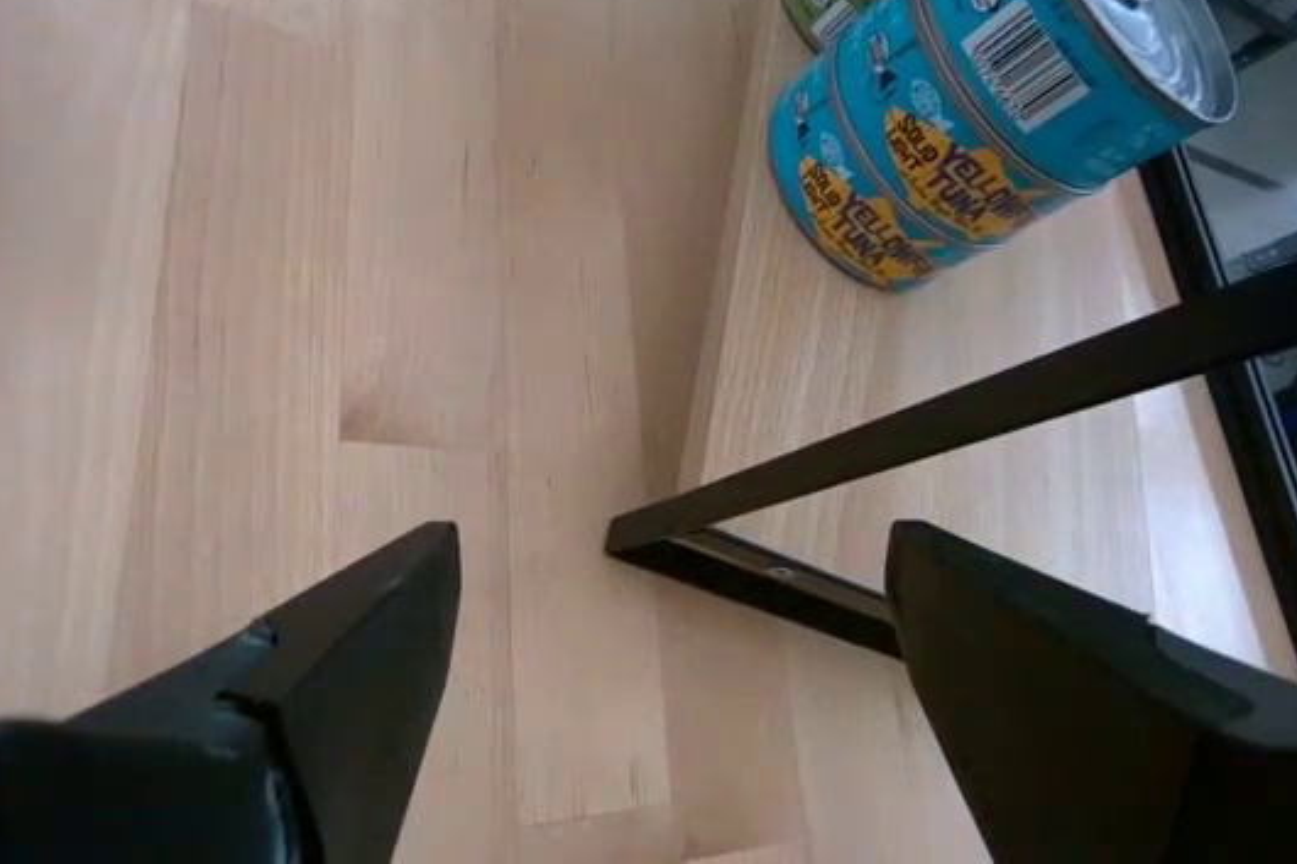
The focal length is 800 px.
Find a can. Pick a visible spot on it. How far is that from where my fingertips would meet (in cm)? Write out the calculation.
Where the fingertips would meet: pixel (674, 561), depth ≈ 10.9 cm
Can: pixel (1087, 59), depth ≈ 18.9 cm
Forward = object depth − fingertip depth = 18.9 − 10.9 = 8.0 cm
Right of the fingertips ≈ 10.8 cm
Down from the fingertips ≈ -10.6 cm
Total distance = √(forward² + right² + down²) = √(8.0² + 10.8² + (-10.6)²) = 17.1 cm
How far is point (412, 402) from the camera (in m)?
0.24
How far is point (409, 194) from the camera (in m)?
0.26
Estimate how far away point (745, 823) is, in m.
0.25
